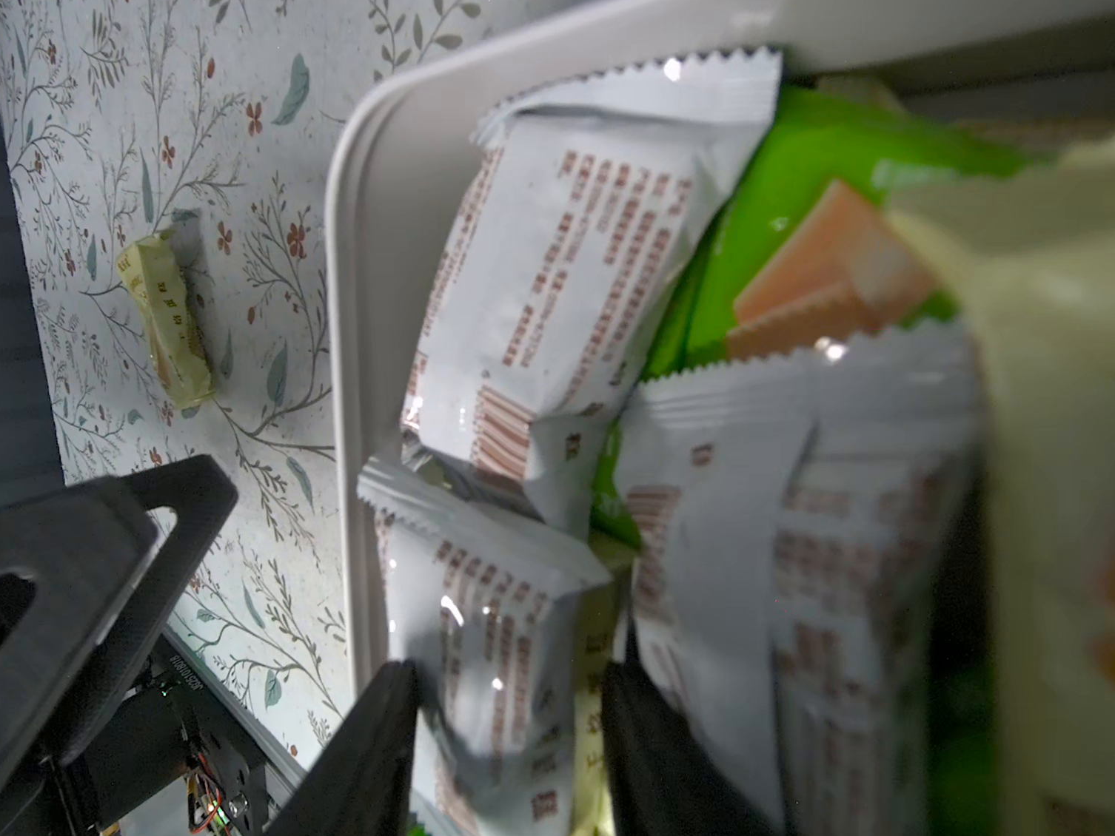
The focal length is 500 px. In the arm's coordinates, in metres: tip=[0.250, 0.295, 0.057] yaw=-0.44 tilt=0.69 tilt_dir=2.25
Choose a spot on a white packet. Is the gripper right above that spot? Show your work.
White packet: at (486, 644)
Going straight down, the gripper lands at: (516, 687)
Offset right in the picture ≈ 0.006 m (as if seen from straight overhead; perspective puts the point's pixel left of the landing spot)
Offset up in the picture ≈ 0.020 m
Picture right, in the arm's axes = (cos(yaw), sin(yaw)) = (cos(-0.44), sin(-0.44)) = (0.905, -0.426)
Picture up, in the arm's axes = (-sin(yaw), cos(yaw)) = (0.426, 0.905)
Move = offset right * picture right + offset up * picture up = 0.006 * (0.905, -0.426) + 0.020 * (0.426, 0.905) = (0.014, 0.016) m
Target = tip + move = (0.250, 0.295) + (0.014, 0.016) = (0.264, 0.311) m
Distance to move = sqrt(0.014^2 + 0.016^2) = 0.021 m
Lined up (within 0.02 m)? 0.021 >= 0.02, so no
